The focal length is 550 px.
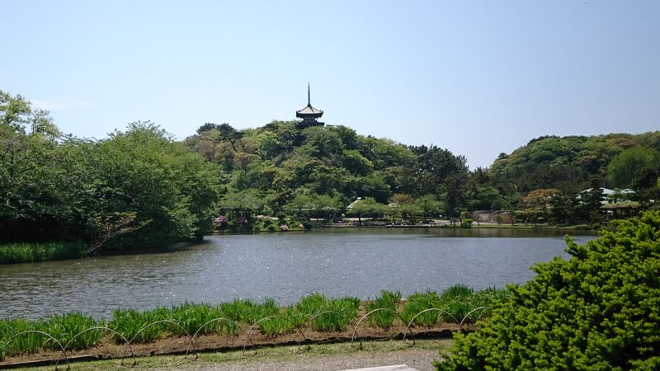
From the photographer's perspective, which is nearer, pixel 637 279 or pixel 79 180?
pixel 637 279

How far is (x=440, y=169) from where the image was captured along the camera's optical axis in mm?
74938

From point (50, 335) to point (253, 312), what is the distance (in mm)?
3309

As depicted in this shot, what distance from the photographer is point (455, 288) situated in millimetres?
11734

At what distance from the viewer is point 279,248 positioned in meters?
35.5

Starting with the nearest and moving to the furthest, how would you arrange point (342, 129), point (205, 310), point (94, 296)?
point (205, 310), point (94, 296), point (342, 129)

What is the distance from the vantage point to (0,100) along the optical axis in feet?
120

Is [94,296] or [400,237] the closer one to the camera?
[94,296]

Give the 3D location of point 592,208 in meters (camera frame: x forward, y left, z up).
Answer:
(49.50, -23.58, -2.04)

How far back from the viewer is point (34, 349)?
8453mm

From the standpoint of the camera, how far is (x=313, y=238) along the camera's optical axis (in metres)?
44.9

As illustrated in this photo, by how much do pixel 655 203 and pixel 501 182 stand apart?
110 ft

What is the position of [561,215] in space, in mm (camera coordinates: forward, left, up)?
(51781, -21724, -2827)

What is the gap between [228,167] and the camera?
74.6 metres

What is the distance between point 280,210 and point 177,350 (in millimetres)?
50771

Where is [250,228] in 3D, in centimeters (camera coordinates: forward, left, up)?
(5516, 796, -433)

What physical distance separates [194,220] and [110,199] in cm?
762

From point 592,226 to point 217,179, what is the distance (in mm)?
31719

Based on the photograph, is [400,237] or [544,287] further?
[400,237]

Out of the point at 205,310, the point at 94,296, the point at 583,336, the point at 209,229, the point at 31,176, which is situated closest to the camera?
the point at 583,336

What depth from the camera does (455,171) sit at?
75.5 m

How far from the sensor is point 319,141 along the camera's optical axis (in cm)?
7531

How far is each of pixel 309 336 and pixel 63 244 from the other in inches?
881
